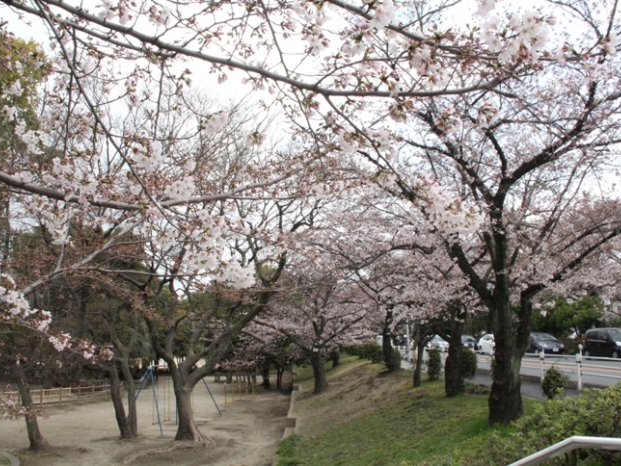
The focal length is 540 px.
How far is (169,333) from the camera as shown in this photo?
15.4 meters

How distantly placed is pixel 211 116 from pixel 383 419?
33.1 ft

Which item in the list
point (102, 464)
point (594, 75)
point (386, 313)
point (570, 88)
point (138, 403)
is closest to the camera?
point (594, 75)

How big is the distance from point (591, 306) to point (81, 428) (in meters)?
26.2

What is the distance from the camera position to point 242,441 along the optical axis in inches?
607

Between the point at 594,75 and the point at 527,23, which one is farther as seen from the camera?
the point at 594,75

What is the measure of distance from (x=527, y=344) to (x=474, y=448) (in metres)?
3.00

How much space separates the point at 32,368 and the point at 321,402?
960 cm

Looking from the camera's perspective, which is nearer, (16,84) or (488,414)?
(16,84)

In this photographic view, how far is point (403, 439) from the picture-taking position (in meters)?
10.0

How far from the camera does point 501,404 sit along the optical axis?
821 cm

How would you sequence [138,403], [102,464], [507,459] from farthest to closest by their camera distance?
[138,403] > [102,464] > [507,459]

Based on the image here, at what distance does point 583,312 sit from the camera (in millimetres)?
29983

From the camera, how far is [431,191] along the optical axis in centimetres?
344

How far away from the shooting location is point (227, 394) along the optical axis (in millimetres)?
29449

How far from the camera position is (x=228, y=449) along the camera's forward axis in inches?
560

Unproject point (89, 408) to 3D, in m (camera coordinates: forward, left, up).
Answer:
(24.35, 9.88, -7.85)

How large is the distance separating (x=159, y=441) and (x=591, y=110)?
13.4 metres

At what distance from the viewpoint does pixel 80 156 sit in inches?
182

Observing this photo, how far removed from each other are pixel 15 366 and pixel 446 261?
10.3m

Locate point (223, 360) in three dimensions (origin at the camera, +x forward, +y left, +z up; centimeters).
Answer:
(3043, 486, -712)

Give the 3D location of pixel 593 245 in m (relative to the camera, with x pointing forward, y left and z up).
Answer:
(7.87, -4.09, -0.18)
